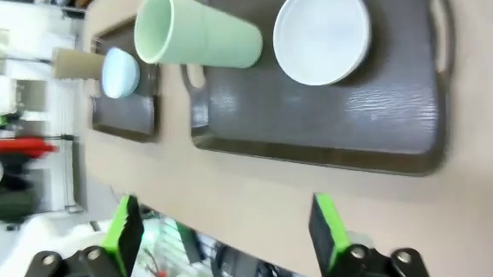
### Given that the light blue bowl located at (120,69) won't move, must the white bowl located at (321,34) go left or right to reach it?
left

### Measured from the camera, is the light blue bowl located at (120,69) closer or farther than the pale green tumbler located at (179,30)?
farther

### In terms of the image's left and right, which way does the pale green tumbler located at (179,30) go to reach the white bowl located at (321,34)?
right

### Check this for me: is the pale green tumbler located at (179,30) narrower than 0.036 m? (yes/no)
no

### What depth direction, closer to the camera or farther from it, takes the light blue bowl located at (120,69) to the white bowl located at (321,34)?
closer

